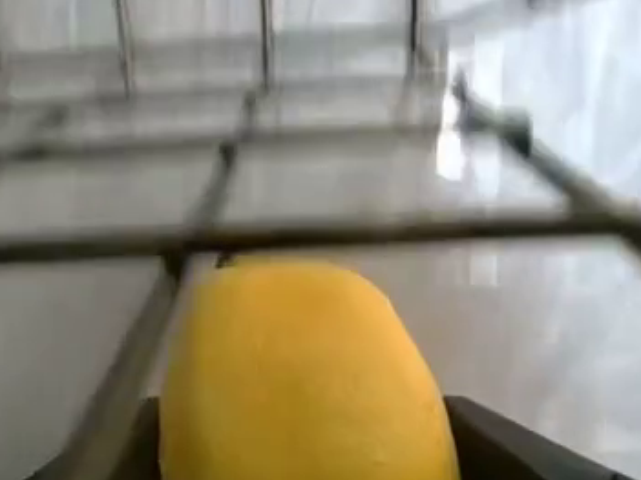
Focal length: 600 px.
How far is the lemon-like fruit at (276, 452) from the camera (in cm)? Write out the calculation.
True size ≈ 4.5 cm
Endpoints: (159, 452), (455, 452)
Size in the image = 455 − 159 = 296 px
Distance = focal length × true size / size in the image = 600 × 4.5 / 296 = 9.1 cm
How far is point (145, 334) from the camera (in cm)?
12.9
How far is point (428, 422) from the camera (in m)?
0.087
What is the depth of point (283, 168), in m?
0.124
